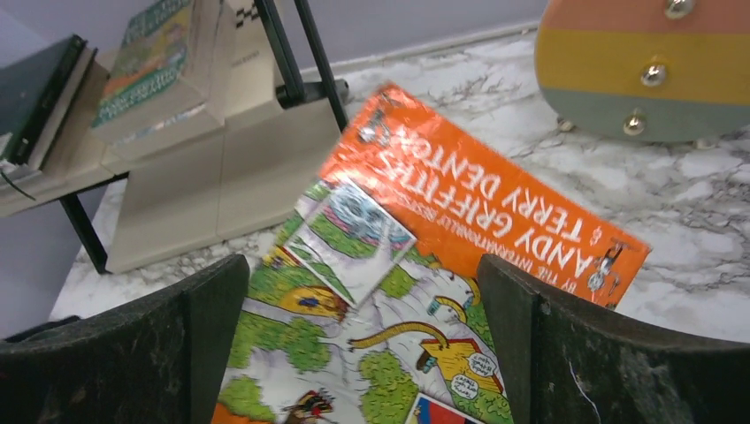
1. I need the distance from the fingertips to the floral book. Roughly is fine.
35 millimetres from the fingertips.
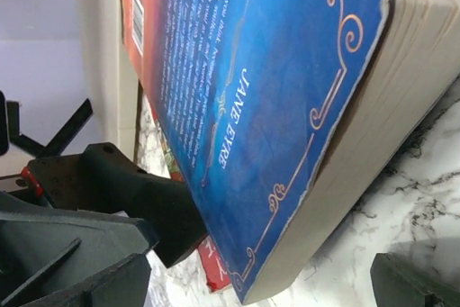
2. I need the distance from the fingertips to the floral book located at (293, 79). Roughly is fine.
71 millimetres from the fingertips.
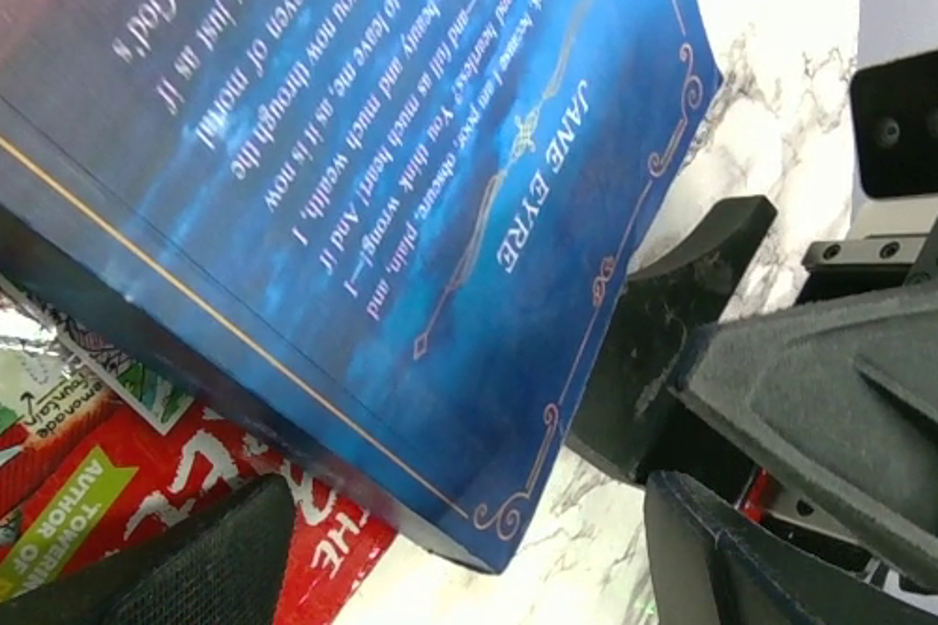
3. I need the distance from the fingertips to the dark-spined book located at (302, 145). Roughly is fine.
69 millimetres from the fingertips.
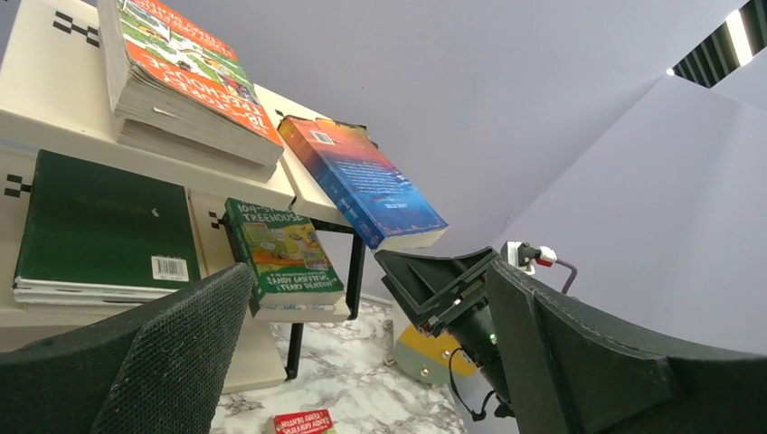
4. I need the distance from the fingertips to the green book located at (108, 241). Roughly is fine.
365 millimetres from the fingertips.
